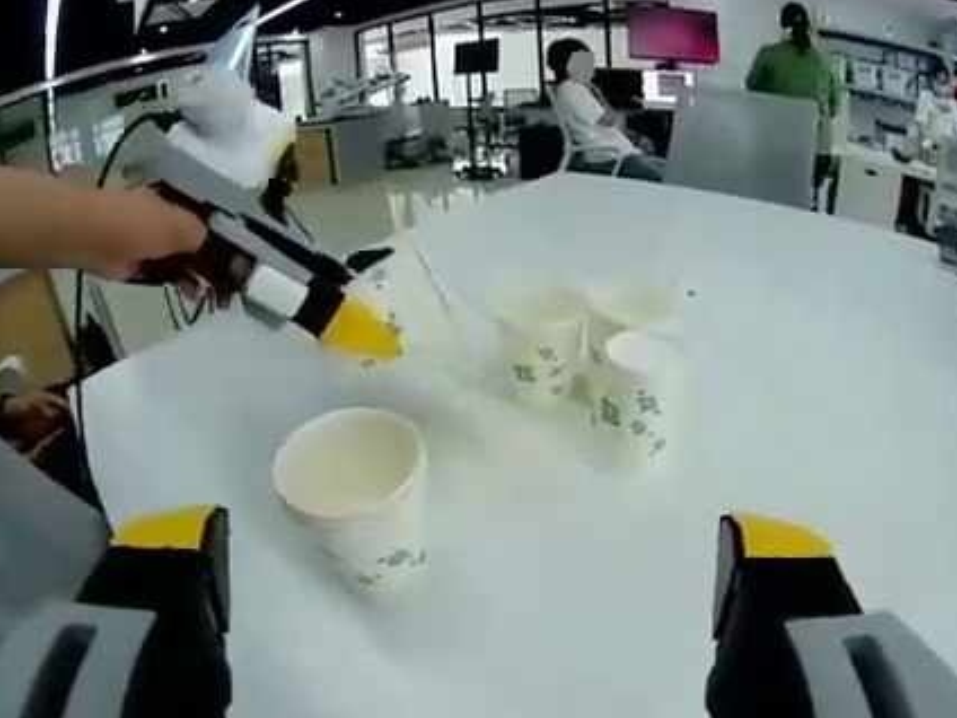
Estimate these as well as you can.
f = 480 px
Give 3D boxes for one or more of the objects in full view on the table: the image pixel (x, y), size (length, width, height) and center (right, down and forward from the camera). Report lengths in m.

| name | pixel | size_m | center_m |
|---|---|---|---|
| white paper cup | [355, 479] | [0.072, 0.065, 0.089] | [-0.060, 0.087, 0.247] |

